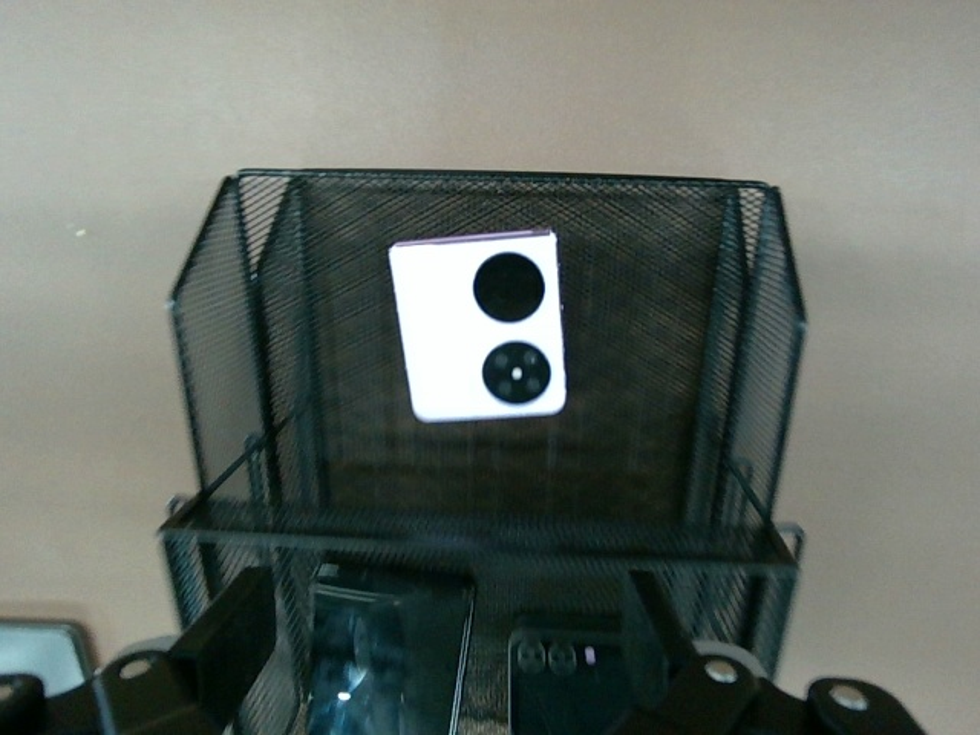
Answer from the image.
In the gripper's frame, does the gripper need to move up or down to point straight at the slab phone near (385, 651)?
Down
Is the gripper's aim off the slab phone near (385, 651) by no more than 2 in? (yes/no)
No
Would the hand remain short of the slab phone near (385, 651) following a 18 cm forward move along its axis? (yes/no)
No
